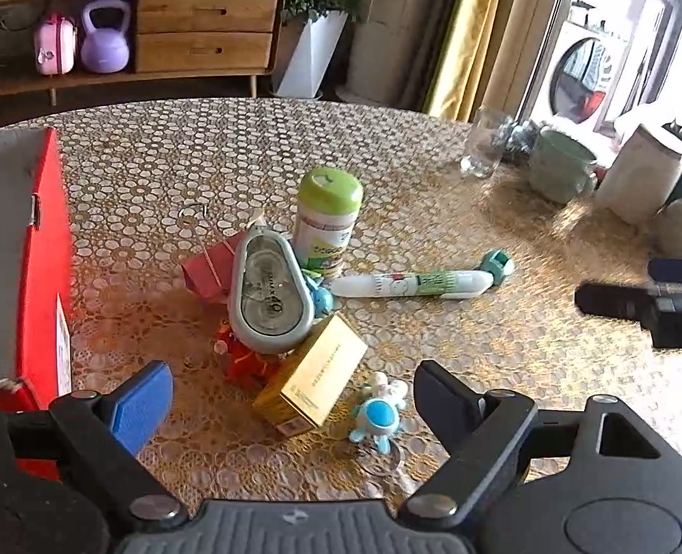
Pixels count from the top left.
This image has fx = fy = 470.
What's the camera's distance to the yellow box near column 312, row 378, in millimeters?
The camera is 249 millimeters from the yellow box near column 312, row 378.
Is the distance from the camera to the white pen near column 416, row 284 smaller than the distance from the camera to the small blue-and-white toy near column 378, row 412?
No
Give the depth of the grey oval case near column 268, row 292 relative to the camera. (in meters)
I'd say 0.28 meters.
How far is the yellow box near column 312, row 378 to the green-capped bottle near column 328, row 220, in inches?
5 inches or so.
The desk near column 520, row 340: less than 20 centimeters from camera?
No
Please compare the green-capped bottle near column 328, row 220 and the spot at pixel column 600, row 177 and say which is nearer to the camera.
The closer one is the green-capped bottle near column 328, row 220.
